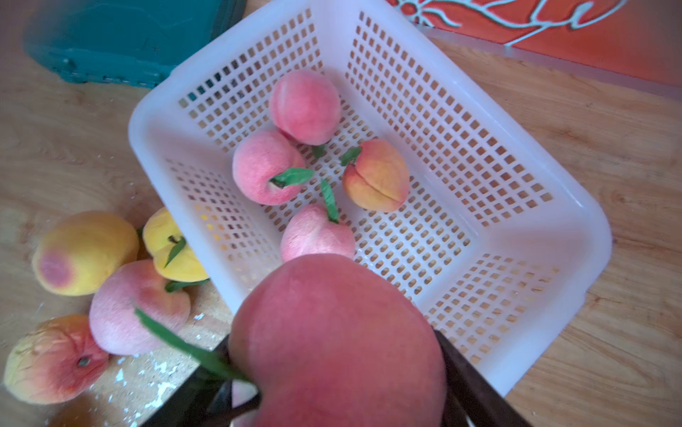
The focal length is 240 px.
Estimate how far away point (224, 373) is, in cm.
7.0
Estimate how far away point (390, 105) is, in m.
0.293
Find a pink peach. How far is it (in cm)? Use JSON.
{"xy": [331, 332], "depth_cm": 7.1}
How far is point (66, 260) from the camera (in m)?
0.220
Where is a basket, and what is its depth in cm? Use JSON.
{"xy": [590, 237], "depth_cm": 18.9}
